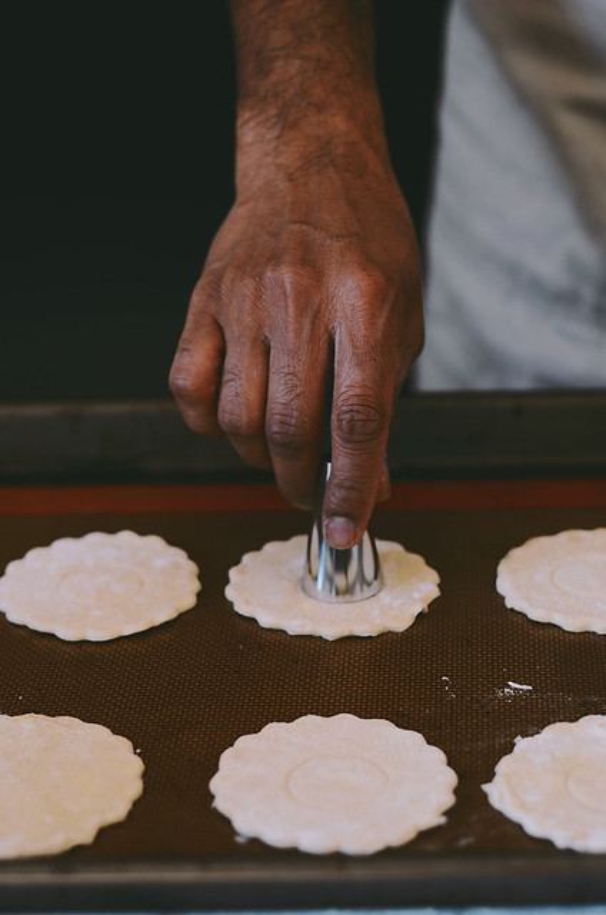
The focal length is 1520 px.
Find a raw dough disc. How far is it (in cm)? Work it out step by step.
Pixel: (333, 784)
Edge pixels: (210, 784), (453, 784)
Apparent span = 453 − 210 = 243 px
True span ≈ 8.7 cm
Depth = focal length × true span / apparent span = 1520 × 8.7 / 243 = 54.4 cm
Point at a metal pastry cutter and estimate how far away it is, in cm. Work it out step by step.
Pixel: (339, 562)
Edge pixels: (322, 463), (350, 601)
Apparent span = √((350 − 322)² + (601 − 463)²) = 141 px
True span ≈ 6.0 cm
Depth = focal length × true span / apparent span = 1520 × 6.0 / 141 = 64.7 cm
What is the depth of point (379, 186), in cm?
67.3
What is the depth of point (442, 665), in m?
0.61
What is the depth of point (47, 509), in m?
0.74
